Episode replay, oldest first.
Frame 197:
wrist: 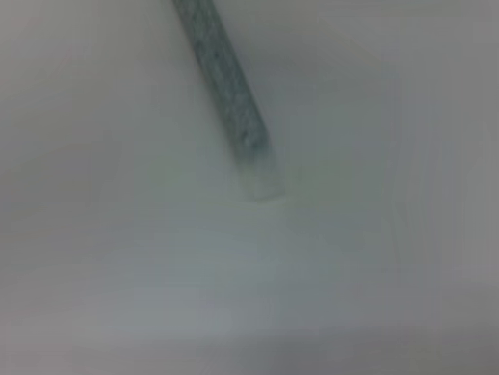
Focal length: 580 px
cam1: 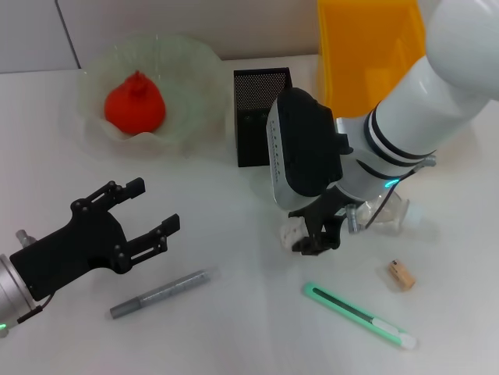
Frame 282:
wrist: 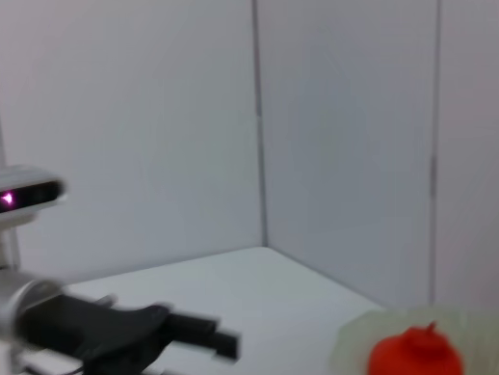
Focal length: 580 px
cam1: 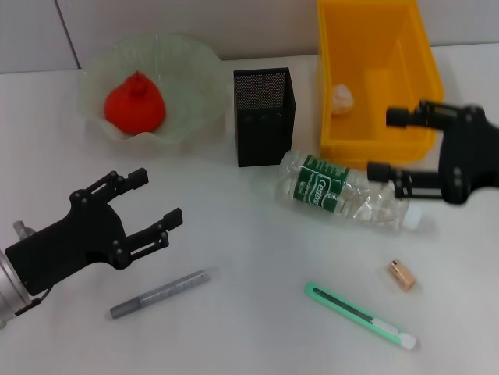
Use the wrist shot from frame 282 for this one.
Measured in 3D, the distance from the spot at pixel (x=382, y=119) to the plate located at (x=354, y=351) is 28.8 centimeters.
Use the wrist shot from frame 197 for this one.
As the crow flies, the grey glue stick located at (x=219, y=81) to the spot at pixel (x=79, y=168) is 6.0 centimeters.
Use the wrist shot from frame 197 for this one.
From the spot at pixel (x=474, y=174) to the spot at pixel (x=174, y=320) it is 13.0 centimeters.
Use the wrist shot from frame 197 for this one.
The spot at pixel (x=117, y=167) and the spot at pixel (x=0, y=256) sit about 4.8 centimeters from each other.
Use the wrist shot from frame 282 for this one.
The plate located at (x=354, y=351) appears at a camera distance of 56.4 centimeters.
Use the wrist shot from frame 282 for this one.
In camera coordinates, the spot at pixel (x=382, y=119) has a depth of 70.9 centimeters.
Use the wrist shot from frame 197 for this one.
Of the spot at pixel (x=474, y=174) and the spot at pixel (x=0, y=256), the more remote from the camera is the spot at pixel (x=474, y=174).
